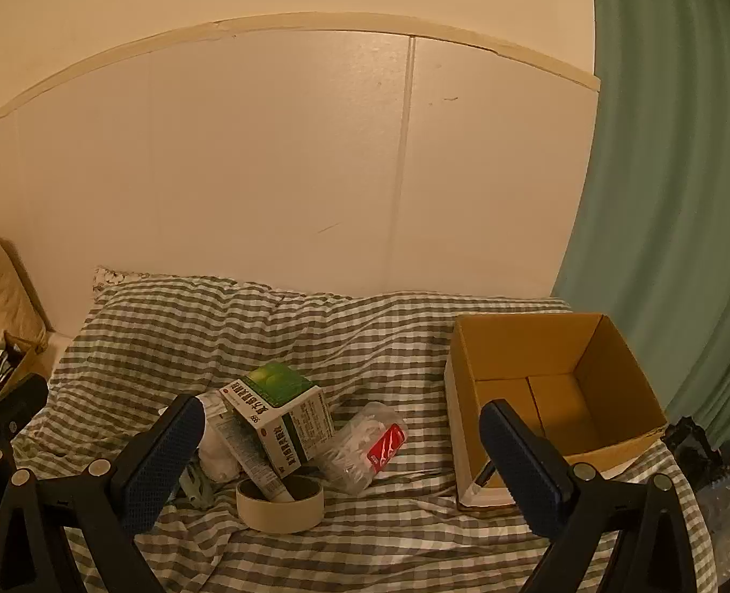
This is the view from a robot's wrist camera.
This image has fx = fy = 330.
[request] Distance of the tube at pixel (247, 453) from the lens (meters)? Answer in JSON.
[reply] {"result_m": 0.248}
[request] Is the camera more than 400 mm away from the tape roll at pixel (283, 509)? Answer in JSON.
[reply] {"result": false}
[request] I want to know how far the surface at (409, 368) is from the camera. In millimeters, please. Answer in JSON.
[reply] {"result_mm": 389}
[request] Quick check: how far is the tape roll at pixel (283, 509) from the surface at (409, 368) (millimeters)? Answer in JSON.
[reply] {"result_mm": 230}
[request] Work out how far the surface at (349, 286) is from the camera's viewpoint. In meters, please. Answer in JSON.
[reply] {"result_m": 0.507}
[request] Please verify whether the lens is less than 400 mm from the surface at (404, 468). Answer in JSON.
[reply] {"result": true}
